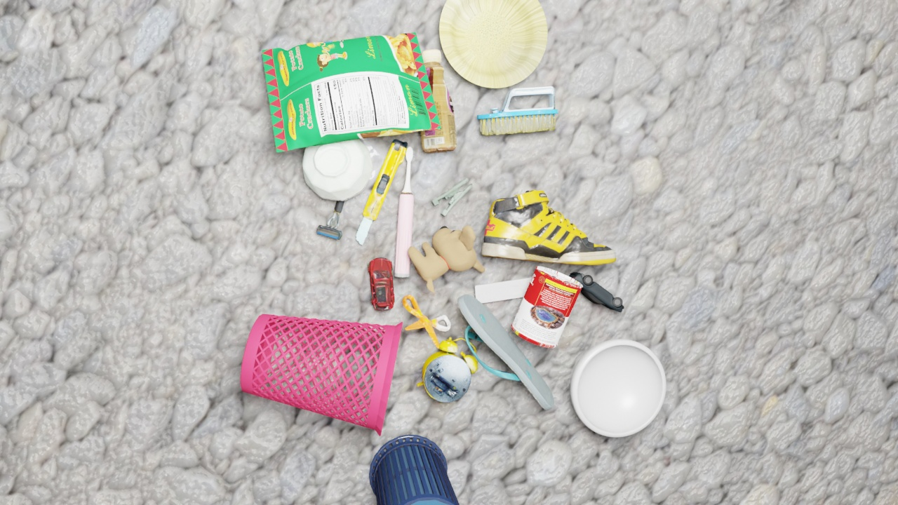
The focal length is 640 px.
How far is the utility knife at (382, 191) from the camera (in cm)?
109.5
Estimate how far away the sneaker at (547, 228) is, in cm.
111.1
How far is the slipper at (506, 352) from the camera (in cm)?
112.3
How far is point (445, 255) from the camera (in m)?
1.032
